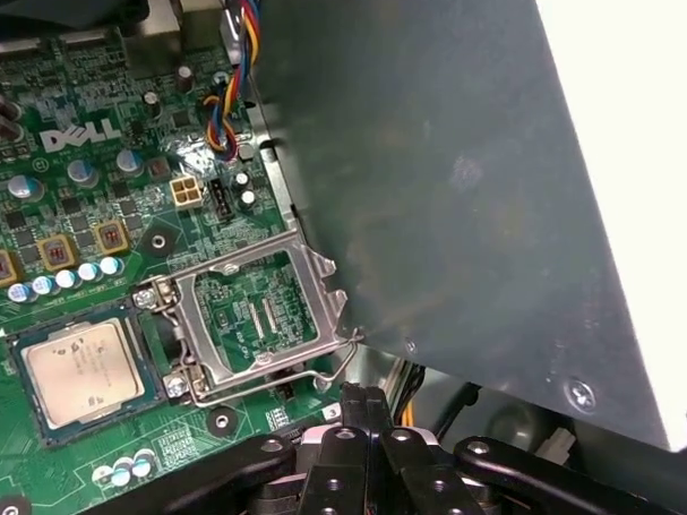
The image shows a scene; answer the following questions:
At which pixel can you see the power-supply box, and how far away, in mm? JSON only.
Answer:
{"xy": [457, 176], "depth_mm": 86}

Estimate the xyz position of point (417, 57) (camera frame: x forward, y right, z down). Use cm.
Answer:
(8.6, 1.4, -3.8)

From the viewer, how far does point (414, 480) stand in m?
0.092

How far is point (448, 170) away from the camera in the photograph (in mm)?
88

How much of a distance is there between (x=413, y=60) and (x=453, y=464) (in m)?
0.090

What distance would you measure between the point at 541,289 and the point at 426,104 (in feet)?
0.135

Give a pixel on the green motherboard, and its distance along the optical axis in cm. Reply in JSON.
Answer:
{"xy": [85, 187], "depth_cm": 16.7}

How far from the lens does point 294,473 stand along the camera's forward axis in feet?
0.345

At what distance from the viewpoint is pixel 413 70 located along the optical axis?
0.088m

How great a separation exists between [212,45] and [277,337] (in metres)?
0.124

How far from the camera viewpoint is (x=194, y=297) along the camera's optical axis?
17.6 cm

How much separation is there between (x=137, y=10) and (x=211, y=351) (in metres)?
0.119

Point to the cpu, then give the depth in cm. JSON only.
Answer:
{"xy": [82, 371], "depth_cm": 15.7}

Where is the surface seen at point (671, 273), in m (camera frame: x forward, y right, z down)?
(0.063, 0.047, 0.002)

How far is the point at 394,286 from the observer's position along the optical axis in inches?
5.14

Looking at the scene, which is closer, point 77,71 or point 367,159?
point 367,159

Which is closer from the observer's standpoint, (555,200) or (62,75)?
(555,200)

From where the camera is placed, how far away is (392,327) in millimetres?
142

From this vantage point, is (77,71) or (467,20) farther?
(77,71)

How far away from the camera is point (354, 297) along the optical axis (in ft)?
0.552
